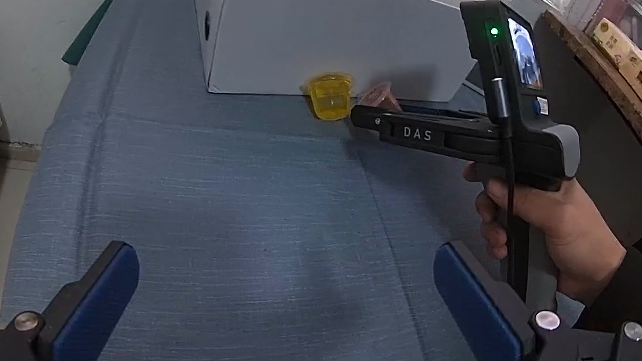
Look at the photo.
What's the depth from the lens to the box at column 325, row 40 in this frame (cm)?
28.2 cm
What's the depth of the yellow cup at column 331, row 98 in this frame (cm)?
30.4 cm
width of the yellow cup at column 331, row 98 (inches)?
1.5 in
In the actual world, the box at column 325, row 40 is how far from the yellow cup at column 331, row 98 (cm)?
5.1 cm
